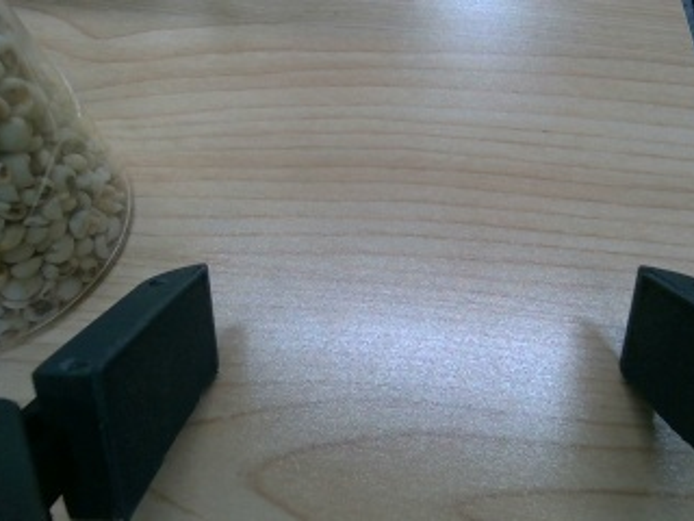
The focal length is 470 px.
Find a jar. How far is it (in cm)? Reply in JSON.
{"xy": [24, 196], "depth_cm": 8.5}
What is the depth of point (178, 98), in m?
0.137
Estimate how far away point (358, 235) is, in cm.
11.5
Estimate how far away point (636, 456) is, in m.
0.091
